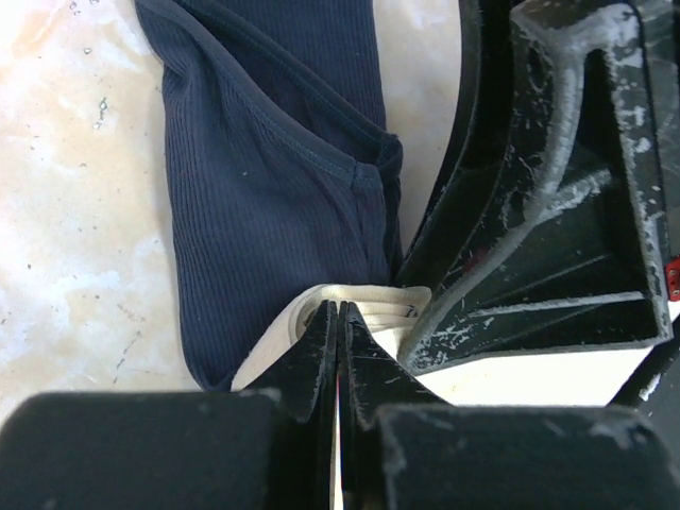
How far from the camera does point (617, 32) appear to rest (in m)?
0.07

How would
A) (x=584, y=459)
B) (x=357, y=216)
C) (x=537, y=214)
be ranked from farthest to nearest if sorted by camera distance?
1. (x=357, y=216)
2. (x=537, y=214)
3. (x=584, y=459)

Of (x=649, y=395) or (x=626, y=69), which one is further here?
(x=649, y=395)

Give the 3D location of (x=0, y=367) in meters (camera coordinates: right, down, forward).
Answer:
(-0.106, 0.035, 0.140)

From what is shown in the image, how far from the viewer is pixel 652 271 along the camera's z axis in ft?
0.35

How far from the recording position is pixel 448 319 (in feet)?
0.46

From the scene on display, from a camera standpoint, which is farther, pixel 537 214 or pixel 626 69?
pixel 537 214

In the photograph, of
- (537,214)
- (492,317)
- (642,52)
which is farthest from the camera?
(492,317)

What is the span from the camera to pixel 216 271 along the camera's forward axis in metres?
0.15

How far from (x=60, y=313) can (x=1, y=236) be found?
1.19 inches

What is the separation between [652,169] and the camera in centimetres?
8.8

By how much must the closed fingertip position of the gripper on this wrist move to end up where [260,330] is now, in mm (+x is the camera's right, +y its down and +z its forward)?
(-27, 7, 10)

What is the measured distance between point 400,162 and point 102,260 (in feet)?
0.37

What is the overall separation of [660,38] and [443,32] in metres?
0.15

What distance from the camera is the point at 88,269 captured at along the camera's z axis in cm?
15.1

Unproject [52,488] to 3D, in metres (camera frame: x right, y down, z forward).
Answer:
(-0.019, 0.015, 0.030)

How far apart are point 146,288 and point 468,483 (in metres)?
0.15

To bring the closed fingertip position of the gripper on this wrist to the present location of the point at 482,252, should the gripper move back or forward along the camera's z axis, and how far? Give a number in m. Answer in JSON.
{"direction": "back", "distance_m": 0.029}

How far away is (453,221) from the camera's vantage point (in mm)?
154

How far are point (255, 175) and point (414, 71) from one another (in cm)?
8.8

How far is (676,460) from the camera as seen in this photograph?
0.748 ft

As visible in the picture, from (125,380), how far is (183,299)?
33 millimetres

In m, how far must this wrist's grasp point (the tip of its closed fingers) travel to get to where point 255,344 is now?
0.03

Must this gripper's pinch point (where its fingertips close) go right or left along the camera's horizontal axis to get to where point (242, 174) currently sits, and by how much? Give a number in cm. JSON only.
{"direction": "left", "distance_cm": 3.4}

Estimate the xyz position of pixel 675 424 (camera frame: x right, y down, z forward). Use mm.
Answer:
(169, 86, 230)

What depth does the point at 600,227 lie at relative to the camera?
117 millimetres
